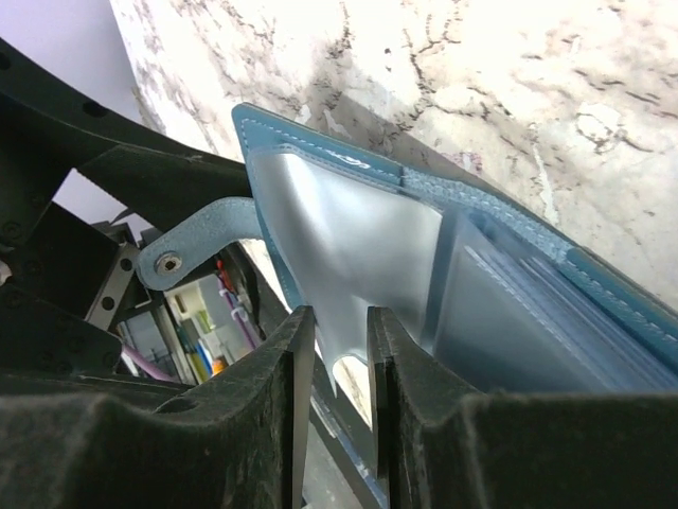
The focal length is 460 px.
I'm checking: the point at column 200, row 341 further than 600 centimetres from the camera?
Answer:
No
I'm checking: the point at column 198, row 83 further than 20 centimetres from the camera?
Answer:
Yes
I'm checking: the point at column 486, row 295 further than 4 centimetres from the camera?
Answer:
Yes
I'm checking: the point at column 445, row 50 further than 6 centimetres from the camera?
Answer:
Yes
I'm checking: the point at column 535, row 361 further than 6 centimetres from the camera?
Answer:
Yes
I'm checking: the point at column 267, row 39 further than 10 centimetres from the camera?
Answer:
Yes
